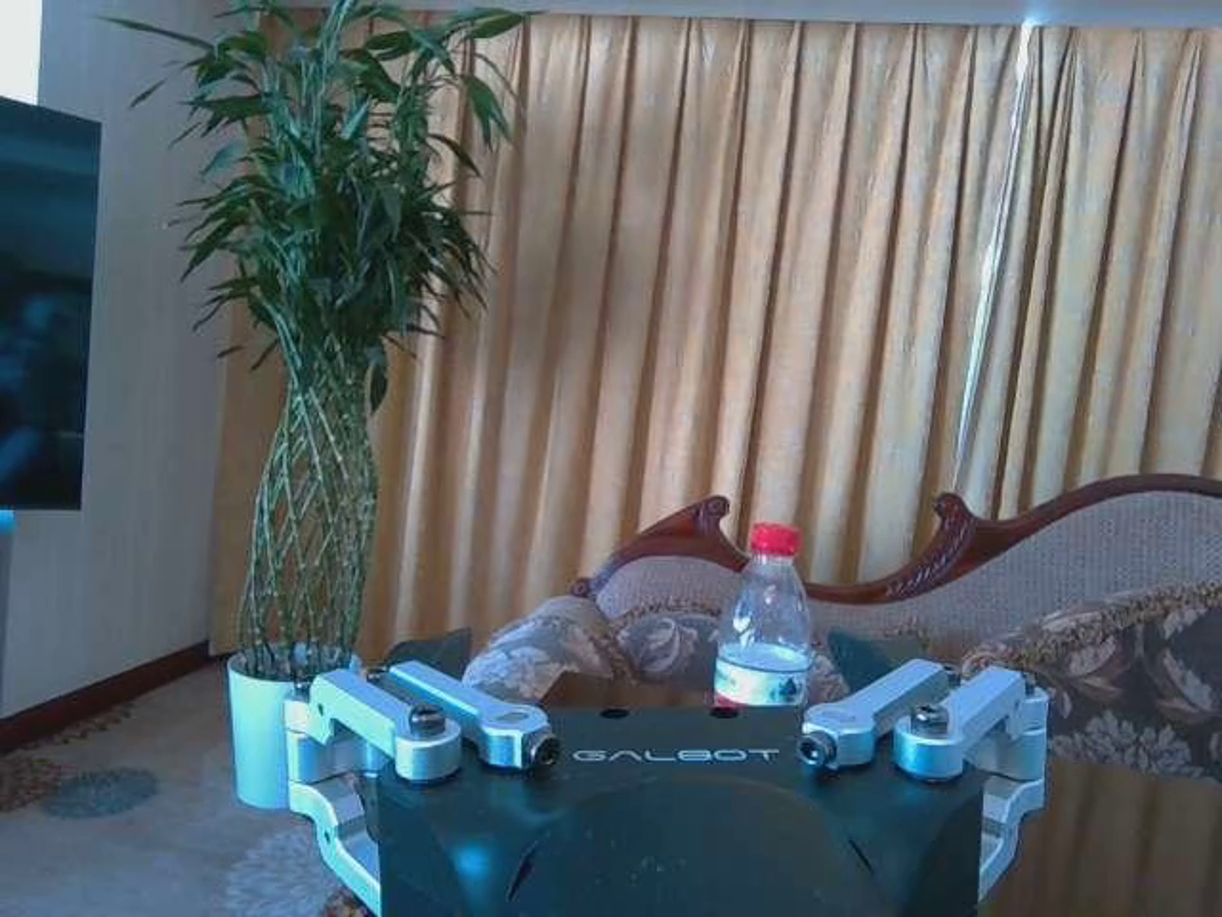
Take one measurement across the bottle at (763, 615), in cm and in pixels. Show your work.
True span ≈ 5.4 cm
Edge pixels: (729, 614), (809, 617)
Apparent span = √((809 - 729)² + (617 - 614)²) = 80 px
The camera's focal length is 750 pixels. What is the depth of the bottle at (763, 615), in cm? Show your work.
Distance from the camera = focal length · true span / apparent span = 750 · 5.4 / 80 = 50.6 cm
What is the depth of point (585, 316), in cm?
250.4
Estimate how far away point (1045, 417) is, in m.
2.302
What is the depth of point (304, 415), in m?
1.886
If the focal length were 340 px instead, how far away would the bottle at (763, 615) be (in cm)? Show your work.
Distance from the camera = focal length · true span / apparent span = 340 · 5.4 / 80 = 23.0 cm
